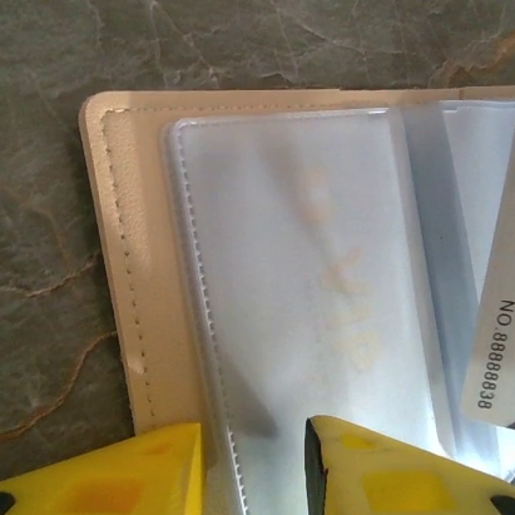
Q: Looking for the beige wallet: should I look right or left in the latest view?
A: left
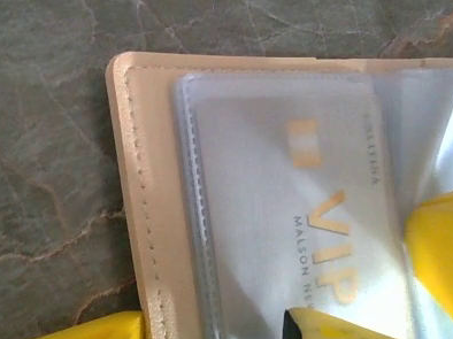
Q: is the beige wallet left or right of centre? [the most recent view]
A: left
